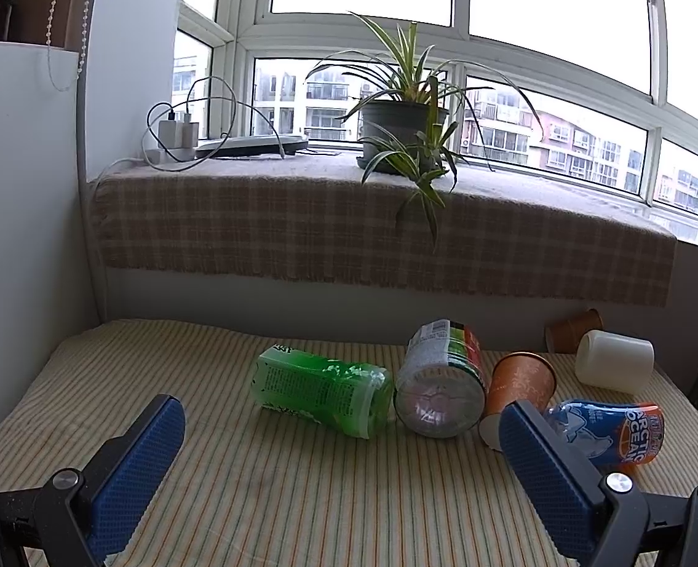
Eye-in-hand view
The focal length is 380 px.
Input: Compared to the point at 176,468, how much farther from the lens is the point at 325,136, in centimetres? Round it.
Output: 89
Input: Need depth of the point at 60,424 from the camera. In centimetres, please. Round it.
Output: 26
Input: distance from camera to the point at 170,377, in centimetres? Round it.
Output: 36
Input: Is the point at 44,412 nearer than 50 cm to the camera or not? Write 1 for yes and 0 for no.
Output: 1
